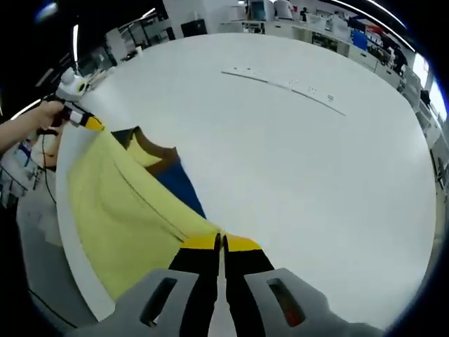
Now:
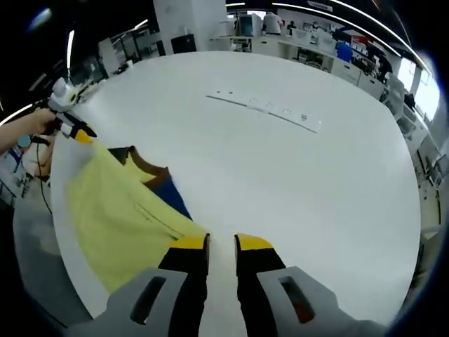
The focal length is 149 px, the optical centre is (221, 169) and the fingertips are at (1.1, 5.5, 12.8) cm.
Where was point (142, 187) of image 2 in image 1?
[146, 174]
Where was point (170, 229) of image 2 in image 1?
[175, 223]
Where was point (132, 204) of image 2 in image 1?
[134, 193]
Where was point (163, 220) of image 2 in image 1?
[167, 213]
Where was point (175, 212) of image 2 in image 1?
[181, 204]
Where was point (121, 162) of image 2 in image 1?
[124, 145]
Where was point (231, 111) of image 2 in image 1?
[249, 87]
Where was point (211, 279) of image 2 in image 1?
[221, 279]
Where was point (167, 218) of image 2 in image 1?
[172, 211]
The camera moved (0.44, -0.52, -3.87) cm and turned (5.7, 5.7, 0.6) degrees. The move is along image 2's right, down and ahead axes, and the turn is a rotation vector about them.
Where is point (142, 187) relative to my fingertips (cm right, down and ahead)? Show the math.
In image 1: (146, 174)
Lens distortion: too large to triangulate
Estimated depth ≈ 21.3 cm
Right of the camera ≈ -12.6 cm
Down from the camera ≈ 2.8 cm
Offset = (right, down, depth) − fingertips = (-12.6, 2.8, 21.3) − (1.1, 5.5, 12.8) = (-13.7, -2.7, 8.5) cm
Between the fingers? no
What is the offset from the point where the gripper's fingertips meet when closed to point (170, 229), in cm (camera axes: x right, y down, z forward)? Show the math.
In image 1: (175, 223)
Lens distortion: too large to triangulate
Estimated depth ≈ 17.3 cm
Right of the camera ≈ -6.6 cm
Down from the camera ≈ 7.7 cm
Offset = (right, down, depth) − fingertips = (-6.6, 7.7, 17.3) − (1.1, 5.5, 12.8) = (-7.7, 2.2, 4.5) cm
Between the fingers? no
